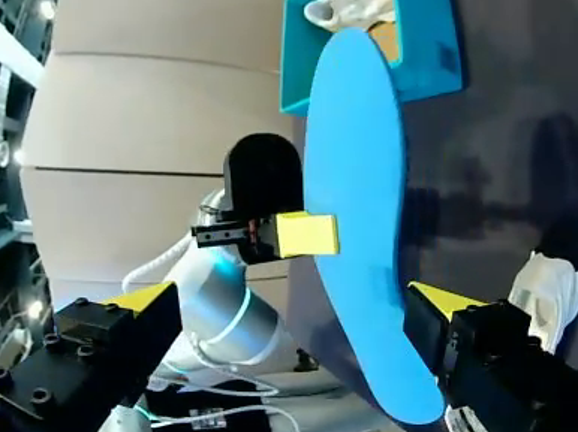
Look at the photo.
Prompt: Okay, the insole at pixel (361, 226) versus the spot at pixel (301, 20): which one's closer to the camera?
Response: insole at pixel (361, 226)

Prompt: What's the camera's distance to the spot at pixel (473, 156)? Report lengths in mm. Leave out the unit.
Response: 396

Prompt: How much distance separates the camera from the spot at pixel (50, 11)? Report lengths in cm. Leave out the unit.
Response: 348.8

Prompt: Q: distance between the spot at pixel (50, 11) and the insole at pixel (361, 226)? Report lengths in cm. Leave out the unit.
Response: 650.3

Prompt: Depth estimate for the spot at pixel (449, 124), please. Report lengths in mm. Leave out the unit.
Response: 429

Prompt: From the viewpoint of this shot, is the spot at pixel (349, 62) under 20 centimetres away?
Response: Yes.

